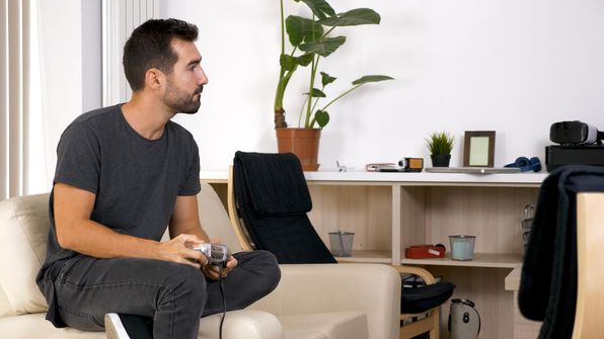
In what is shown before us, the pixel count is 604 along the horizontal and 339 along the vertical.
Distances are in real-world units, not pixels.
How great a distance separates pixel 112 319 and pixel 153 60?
0.75 meters

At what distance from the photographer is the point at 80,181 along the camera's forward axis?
7.20ft

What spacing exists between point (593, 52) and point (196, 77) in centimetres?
217

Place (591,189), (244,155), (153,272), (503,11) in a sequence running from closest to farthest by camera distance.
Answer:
(591,189), (153,272), (244,155), (503,11)

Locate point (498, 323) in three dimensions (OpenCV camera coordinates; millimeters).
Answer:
(886, 696, 4207)

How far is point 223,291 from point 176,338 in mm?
273

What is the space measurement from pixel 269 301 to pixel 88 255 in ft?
3.08

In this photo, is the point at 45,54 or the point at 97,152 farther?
the point at 45,54

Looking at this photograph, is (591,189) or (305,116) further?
(305,116)

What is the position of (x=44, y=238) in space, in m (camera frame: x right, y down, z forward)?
(-0.65, 0.17, 2.33)

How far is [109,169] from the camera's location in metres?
2.28

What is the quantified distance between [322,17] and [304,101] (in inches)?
21.4

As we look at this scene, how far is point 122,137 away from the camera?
232cm

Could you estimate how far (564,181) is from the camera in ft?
4.20

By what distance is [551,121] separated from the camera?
404 centimetres

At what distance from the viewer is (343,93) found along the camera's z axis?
4.28 m

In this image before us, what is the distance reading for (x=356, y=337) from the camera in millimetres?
2790

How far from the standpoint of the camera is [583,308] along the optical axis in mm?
1272

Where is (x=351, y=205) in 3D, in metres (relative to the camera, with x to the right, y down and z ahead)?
(0.23, 0.17, 4.36)

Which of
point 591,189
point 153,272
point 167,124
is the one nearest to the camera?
point 591,189

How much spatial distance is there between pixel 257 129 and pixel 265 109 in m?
0.10

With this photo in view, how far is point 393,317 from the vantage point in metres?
2.95

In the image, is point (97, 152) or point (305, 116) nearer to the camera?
point (97, 152)
